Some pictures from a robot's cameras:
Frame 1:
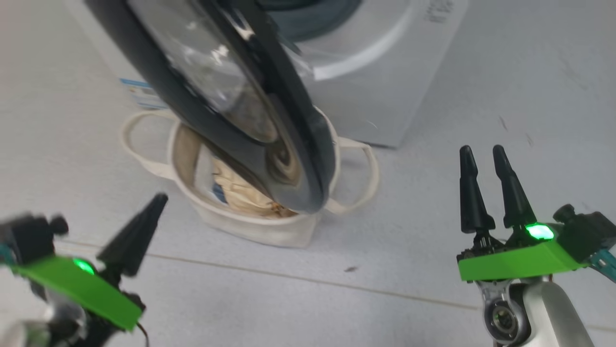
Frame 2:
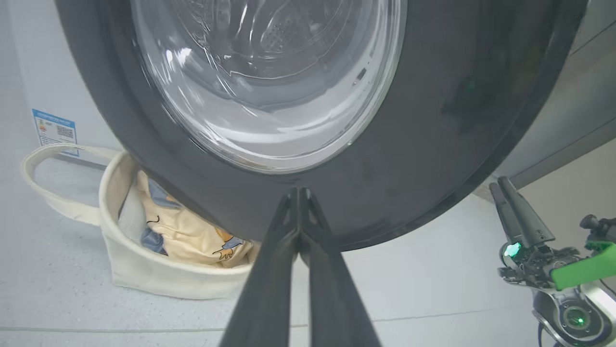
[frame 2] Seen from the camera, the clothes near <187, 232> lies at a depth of 40 cm.
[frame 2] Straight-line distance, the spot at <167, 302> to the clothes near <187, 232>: 20 cm.
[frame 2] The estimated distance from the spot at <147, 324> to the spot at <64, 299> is 15 cm.
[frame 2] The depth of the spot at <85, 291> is 42 cm.
